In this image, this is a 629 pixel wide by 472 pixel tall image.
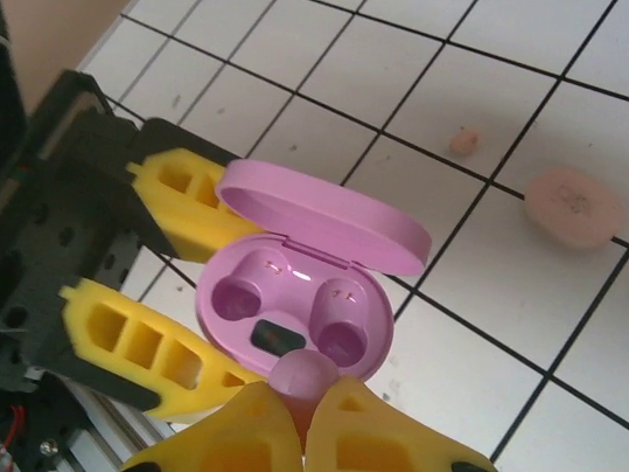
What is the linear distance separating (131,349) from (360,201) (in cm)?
7.4

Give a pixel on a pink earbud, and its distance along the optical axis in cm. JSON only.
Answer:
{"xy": [303, 376], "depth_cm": 8.6}

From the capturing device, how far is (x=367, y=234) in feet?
0.391

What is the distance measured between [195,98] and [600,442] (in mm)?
448

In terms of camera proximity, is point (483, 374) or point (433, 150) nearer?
point (483, 374)

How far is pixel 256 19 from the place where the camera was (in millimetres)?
495

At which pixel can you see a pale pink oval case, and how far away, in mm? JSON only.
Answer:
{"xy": [575, 206], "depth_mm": 299}

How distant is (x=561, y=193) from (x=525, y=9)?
184mm

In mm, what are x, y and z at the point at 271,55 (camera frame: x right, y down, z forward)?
(-44, -183, 469)

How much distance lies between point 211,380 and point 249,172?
0.059 meters

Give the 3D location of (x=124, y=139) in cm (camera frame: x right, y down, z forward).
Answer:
(-5.8, -2.9, 13.8)

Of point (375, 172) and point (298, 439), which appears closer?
point (298, 439)

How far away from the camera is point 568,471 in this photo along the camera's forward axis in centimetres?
27.4

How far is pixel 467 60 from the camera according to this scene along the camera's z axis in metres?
0.394

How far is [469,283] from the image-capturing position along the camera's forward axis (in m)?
0.330

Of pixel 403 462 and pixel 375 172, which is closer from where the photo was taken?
pixel 403 462

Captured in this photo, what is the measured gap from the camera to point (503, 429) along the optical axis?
291 mm

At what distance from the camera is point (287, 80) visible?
451mm

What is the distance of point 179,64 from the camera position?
0.510 meters
